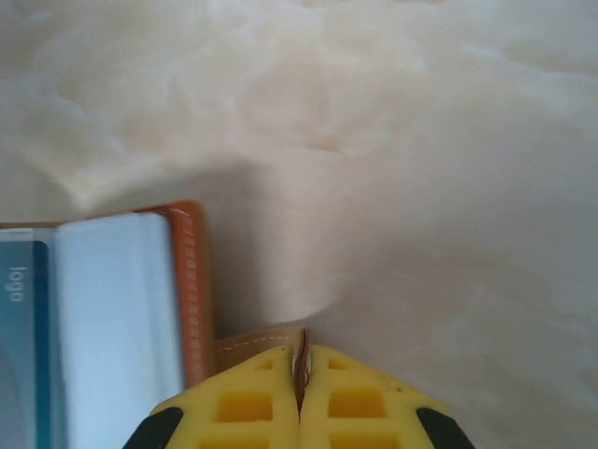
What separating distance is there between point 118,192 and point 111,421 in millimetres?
76

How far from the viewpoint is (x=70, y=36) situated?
0.146 meters

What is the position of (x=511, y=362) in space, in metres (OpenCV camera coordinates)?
(0.052, 0.033, 0.089)

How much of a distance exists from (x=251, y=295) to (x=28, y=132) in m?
0.124

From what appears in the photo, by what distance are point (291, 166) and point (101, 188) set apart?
3.07 inches

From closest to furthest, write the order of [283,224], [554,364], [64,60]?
[554,364]
[283,224]
[64,60]

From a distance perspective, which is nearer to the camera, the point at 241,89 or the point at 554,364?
the point at 554,364

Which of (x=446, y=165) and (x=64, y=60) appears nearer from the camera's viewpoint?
(x=446, y=165)

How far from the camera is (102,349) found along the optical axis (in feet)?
0.350

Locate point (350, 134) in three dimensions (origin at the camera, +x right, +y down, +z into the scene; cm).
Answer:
(1.5, -2.7, 10.4)

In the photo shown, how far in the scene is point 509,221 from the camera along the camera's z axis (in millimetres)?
89

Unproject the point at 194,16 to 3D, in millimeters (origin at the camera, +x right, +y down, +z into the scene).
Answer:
(-35, -72, 124)

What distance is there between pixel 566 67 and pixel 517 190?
30mm

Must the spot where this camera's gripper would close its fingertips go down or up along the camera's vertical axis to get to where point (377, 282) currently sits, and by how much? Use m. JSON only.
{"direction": "up", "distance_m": 0.021}

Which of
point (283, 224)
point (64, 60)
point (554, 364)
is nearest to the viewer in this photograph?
point (554, 364)

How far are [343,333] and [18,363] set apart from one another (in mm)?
104

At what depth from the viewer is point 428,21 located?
0.096 meters

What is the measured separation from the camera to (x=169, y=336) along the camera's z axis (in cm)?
9.6

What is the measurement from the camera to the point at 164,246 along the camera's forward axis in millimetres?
95

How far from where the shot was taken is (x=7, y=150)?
0.159m

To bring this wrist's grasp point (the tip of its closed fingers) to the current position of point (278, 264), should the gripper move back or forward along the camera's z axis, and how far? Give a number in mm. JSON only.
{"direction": "forward", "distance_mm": 18}

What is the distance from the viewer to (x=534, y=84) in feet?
0.287

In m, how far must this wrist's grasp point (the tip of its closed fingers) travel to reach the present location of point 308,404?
0.029

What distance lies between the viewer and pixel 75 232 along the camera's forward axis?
0.110m

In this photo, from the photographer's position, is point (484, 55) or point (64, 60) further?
point (64, 60)

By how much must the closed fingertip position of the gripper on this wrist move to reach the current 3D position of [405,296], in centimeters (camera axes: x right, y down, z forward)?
(2.8, -1.7, 0.4)

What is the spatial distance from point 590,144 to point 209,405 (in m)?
0.099
